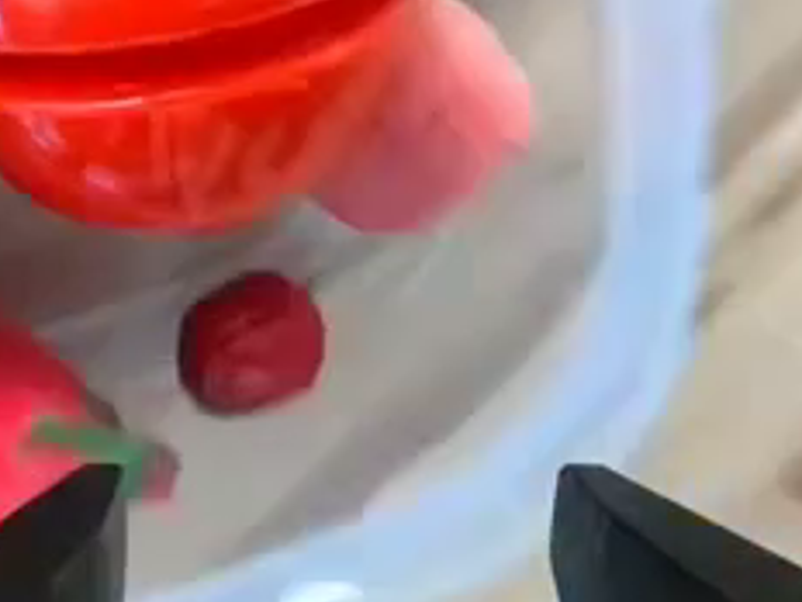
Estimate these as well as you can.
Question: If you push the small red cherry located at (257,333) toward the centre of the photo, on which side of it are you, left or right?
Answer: left

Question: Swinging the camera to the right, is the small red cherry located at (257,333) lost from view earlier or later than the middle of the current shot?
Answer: earlier

